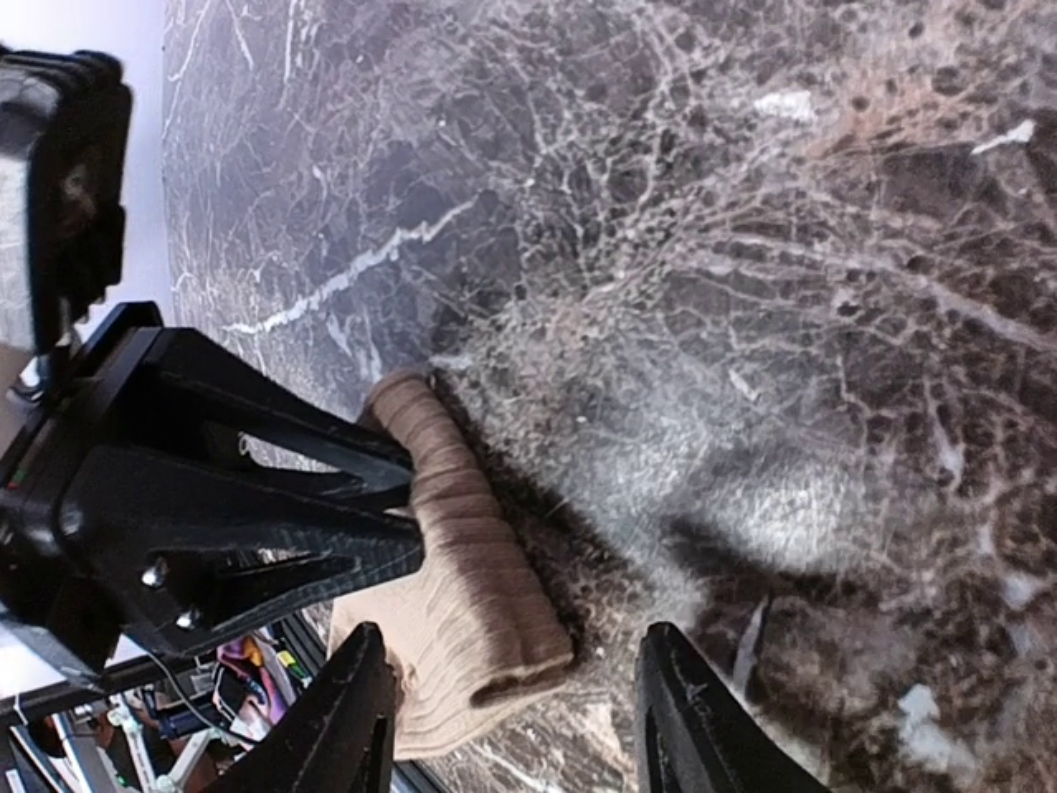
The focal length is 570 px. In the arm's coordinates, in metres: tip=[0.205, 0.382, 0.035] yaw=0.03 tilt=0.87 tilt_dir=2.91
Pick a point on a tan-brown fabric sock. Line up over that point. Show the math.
Tan-brown fabric sock: at (479, 643)
Spot straight below the gripper: (613, 622)
Error right in the picture ≈ -0.011 m
Error up in the picture ≈ 0.002 m
Picture right, in the arm's axes = (cos(yaw), sin(yaw)) = (cos(0.03), sin(0.03)) = (1.000, 0.030)
Picture up, in the arm's axes = (-sin(yaw), cos(yaw)) = (-0.030, 1.000)
Move = error right × picture right + error up × picture up = -0.011 × (1.000, 0.030) + 0.002 × (-0.030, 1.000) = (-0.011, 0.002) m
New position = tip + move = (0.205, 0.382) + (-0.011, 0.002) = (0.194, 0.384) m
Distance to move = √((-0.011)² + 0.002²) = 0.011 m
Already lined up (within 0.02 m)? 0.011 < 0.02, so yes
